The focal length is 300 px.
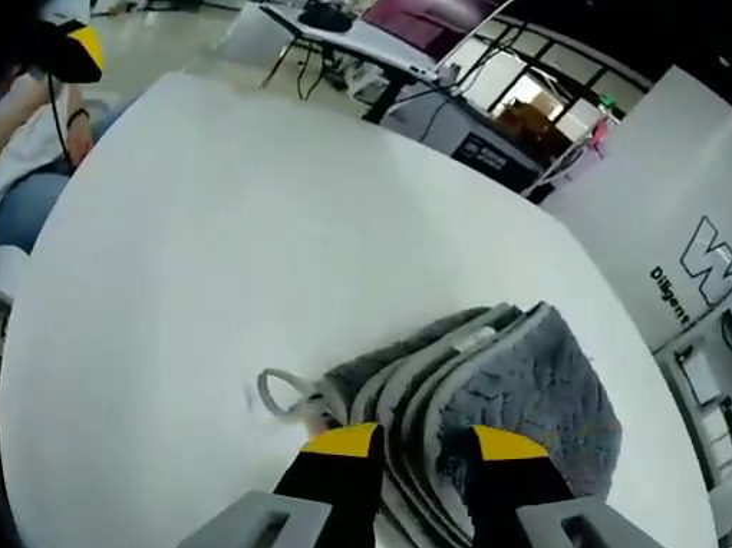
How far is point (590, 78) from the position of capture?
2.337 metres

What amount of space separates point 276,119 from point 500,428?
0.393 m

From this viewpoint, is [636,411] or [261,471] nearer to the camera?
[261,471]

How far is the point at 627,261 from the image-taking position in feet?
5.848

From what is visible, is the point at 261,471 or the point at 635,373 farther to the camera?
the point at 635,373

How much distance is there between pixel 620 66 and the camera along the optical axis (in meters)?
1.889

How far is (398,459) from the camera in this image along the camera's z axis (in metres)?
0.107

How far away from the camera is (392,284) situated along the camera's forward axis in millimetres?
241

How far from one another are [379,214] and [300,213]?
89 millimetres

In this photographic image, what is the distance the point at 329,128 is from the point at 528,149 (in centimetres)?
254.2

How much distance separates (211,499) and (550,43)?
4.923m

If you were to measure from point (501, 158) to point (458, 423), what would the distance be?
8.131ft

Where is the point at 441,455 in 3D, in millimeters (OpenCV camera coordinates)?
(27, 70, 100)

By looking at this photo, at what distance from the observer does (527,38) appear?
3008 mm

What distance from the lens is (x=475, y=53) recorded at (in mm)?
3797

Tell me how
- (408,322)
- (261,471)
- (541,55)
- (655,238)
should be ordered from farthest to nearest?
1. (541,55)
2. (655,238)
3. (408,322)
4. (261,471)

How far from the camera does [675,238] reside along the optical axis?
1.418 m

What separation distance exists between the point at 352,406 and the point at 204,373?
7.6 centimetres

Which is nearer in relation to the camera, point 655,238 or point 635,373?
point 635,373

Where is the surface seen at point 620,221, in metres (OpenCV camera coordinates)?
(2.045, -0.470, 1.811)

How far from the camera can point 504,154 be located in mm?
2108

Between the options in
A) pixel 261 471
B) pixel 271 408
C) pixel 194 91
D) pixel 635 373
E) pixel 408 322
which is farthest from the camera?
pixel 635 373

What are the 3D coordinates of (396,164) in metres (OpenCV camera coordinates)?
(0.041, -0.159, 0.419)
